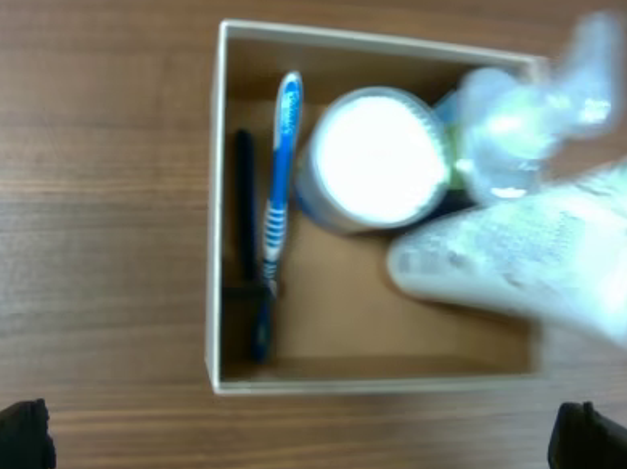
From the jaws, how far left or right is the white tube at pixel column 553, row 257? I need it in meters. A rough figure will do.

0.10 m to the right

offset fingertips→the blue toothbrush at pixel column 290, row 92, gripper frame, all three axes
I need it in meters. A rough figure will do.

0.01 m to the left, then 0.02 m up, then 0.25 m forward

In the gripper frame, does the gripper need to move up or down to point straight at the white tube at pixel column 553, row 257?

down

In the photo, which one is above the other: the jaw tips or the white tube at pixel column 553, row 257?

the white tube at pixel column 553, row 257

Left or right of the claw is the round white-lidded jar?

right

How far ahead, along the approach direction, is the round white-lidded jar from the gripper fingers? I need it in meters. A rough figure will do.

0.21 m

